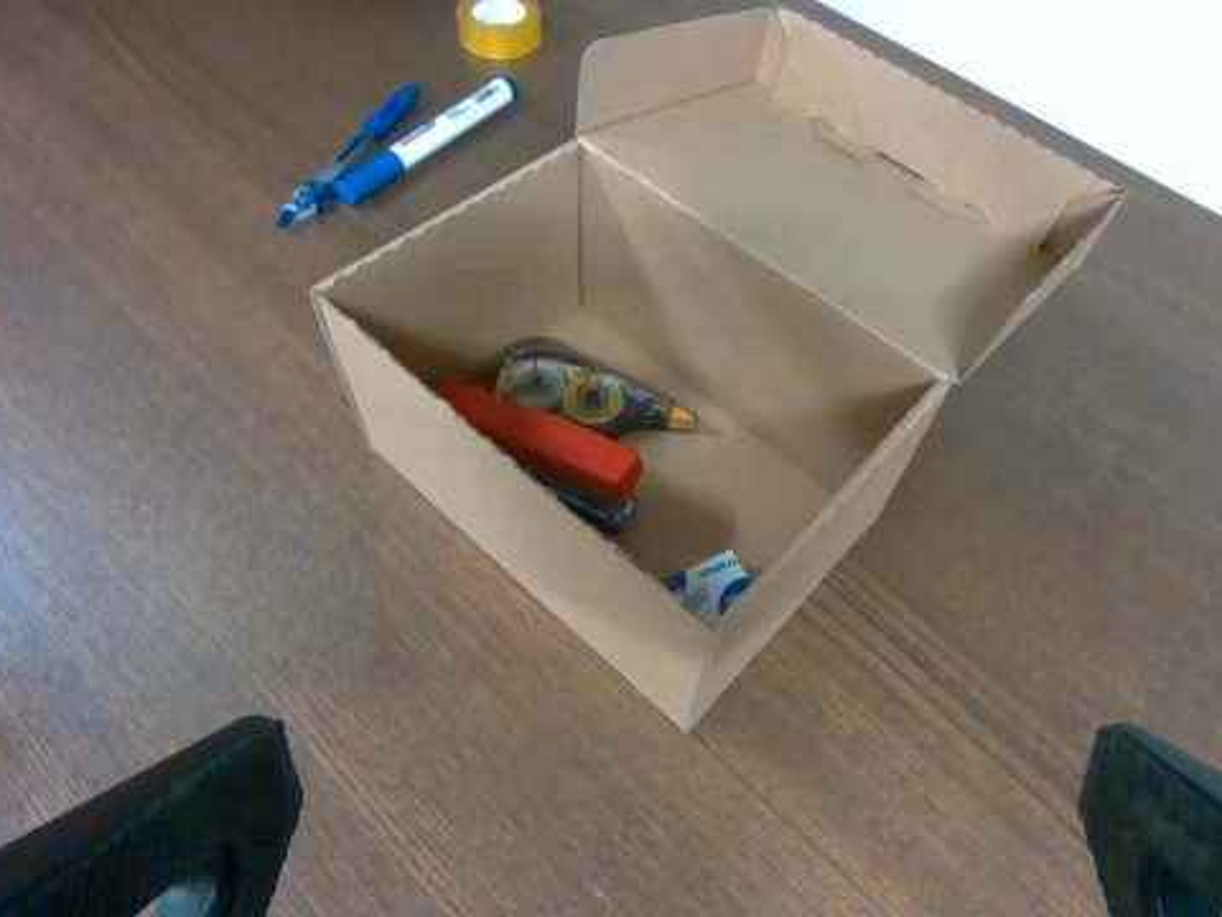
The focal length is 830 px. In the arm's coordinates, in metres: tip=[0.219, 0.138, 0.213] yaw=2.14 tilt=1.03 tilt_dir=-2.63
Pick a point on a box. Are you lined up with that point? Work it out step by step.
Box: at (787, 238)
Where the gripper would land if it went straight down: below the picture
Error right in the picture: about 0.050 m
Error up in the picture: about 0.242 m
Picture right, in the arm's axes = (cos(yaw), sin(yaw)) = (cos(2.14), sin(2.14)) = (-0.539, 0.842)
Picture up, in the arm's axes = (-sin(yaw), cos(yaw)) = (-0.842, -0.539)
Move = error right * picture right + error up * picture up = 0.050 * (-0.539, 0.842) + 0.242 * (-0.842, -0.539) = (-0.231, -0.088) m
Target = tip + move = (0.219, 0.138) + (-0.231, -0.088) = (-0.012, 0.050) m
Length of the move = sqrt((-0.231)^2 + (-0.088)^2) = 0.247 m
Lined up (within 0.02 m)? 0.247 >= 0.02, so no
